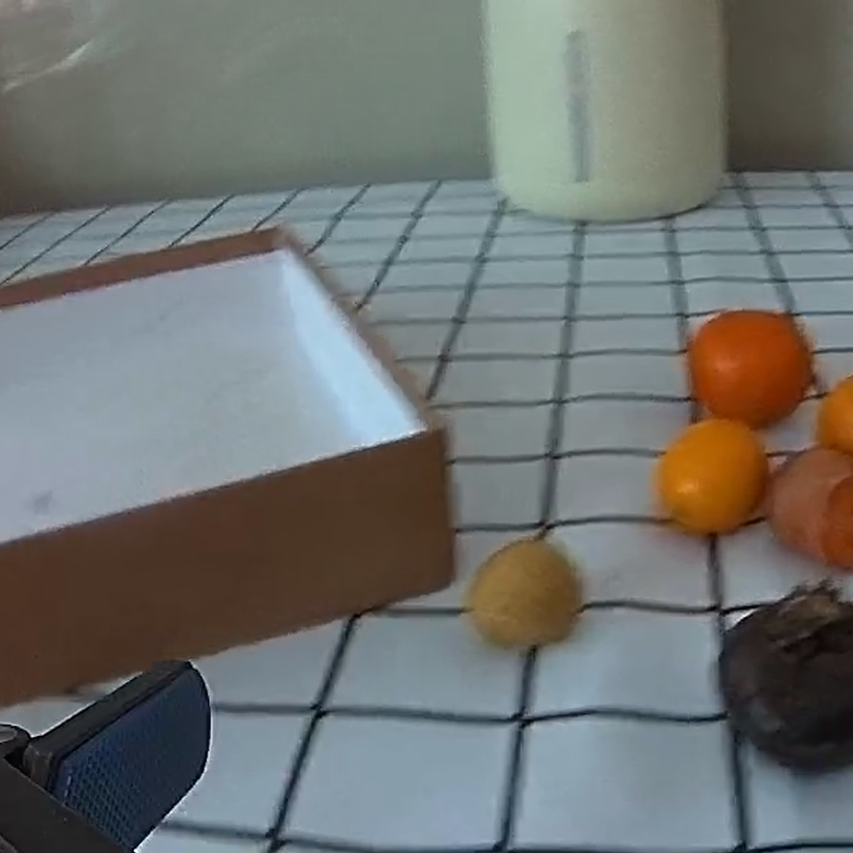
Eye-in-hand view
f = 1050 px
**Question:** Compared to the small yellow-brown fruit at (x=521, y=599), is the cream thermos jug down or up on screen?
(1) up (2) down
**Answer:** (1) up

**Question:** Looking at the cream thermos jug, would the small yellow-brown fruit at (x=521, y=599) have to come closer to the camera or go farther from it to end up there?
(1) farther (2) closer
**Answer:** (1) farther

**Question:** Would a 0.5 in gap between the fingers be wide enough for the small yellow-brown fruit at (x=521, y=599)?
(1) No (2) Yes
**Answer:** (1) No

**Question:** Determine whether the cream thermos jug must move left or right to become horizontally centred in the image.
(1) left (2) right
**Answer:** (1) left

